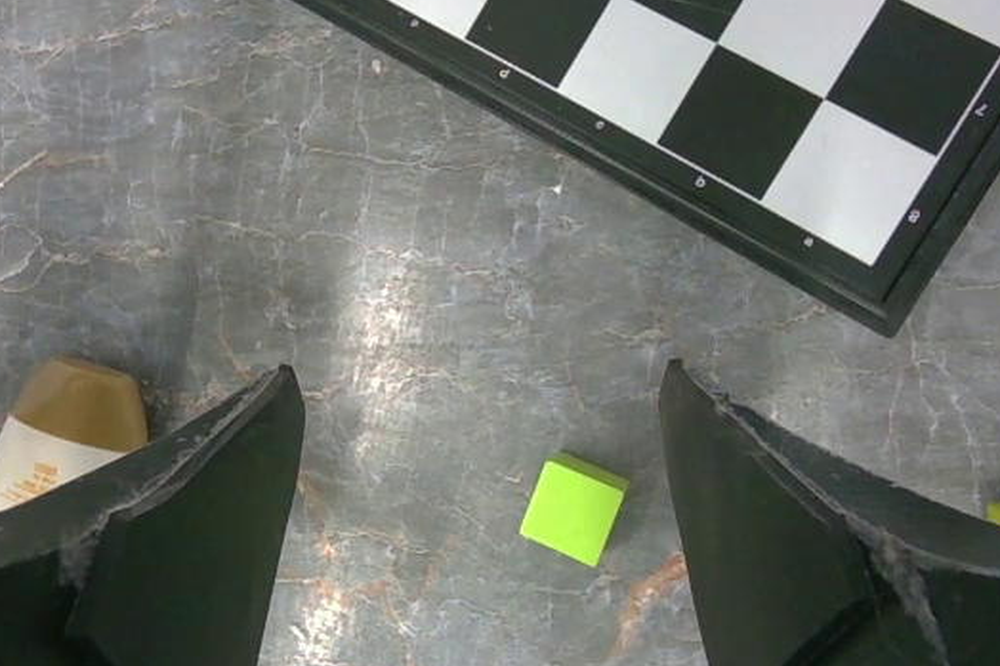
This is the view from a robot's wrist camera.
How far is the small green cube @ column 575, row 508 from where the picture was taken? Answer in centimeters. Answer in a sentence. The estimated depth of the small green cube @ column 575, row 508 from the camera is 24.5 cm.
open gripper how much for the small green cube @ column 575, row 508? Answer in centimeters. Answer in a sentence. Width-wise, the small green cube @ column 575, row 508 comes in at 2.6 cm.
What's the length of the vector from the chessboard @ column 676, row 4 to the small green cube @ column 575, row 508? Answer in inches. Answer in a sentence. A string stretched from the chessboard @ column 676, row 4 to the small green cube @ column 575, row 508 would measure 6.1 in.
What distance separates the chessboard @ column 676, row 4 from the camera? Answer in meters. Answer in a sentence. The chessboard @ column 676, row 4 is at a depth of 0.251 m.
